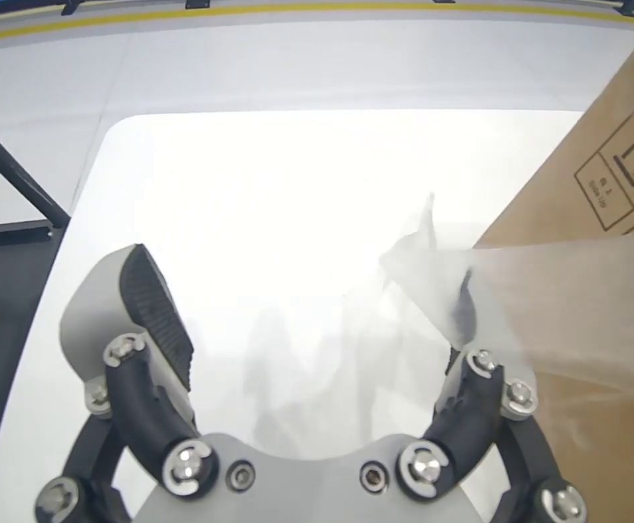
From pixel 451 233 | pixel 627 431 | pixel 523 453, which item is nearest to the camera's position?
pixel 523 453

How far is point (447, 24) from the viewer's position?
174.4 centimetres

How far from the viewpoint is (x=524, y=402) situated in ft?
0.26

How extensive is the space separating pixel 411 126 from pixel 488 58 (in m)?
1.74

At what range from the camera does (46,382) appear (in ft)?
0.62

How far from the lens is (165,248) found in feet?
0.79

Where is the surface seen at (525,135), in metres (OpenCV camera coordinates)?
(0.211, -0.127, 0.316)

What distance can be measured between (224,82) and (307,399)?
5.066ft

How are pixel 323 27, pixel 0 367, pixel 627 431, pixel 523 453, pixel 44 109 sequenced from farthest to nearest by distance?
pixel 323 27 > pixel 44 109 > pixel 0 367 > pixel 627 431 > pixel 523 453

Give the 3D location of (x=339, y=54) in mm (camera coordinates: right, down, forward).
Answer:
(114, -1029, 1531)

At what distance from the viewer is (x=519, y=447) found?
0.07 metres

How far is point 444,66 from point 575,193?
1.73 metres

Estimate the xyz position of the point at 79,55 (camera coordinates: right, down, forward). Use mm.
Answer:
(-1184, -1025, 1452)

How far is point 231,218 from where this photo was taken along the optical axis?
256mm

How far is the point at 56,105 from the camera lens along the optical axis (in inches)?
49.83

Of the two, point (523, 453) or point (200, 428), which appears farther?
point (200, 428)

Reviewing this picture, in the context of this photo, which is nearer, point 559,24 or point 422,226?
point 422,226

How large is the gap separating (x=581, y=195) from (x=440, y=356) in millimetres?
121

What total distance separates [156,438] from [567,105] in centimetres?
196.9

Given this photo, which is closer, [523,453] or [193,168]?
[523,453]

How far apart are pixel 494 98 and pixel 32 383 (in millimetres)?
1771

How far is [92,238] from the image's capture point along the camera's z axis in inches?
9.52

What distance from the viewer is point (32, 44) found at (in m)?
1.50
